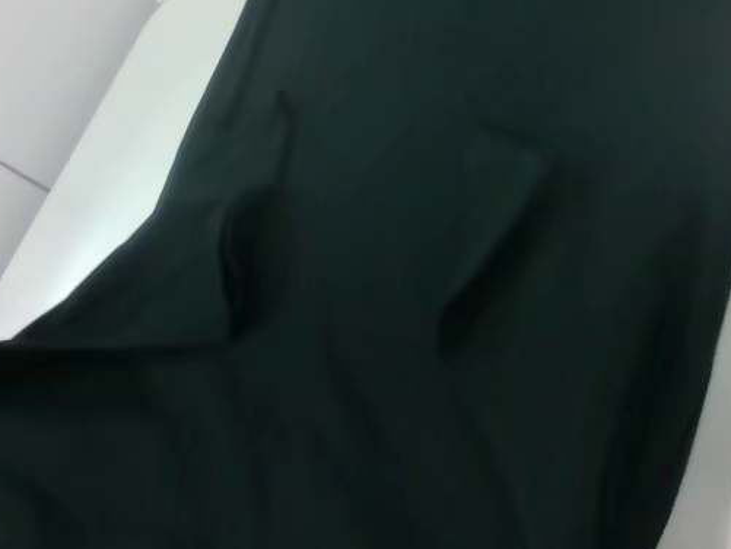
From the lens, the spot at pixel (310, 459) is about 34.7 centimeters away.
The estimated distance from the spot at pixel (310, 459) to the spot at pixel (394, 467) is 4.3 centimeters.
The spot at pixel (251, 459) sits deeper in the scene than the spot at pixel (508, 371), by 6.8 centimeters.
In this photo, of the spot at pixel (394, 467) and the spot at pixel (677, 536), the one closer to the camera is the spot at pixel (677, 536).
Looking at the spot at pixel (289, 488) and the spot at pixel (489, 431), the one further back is the spot at pixel (289, 488).
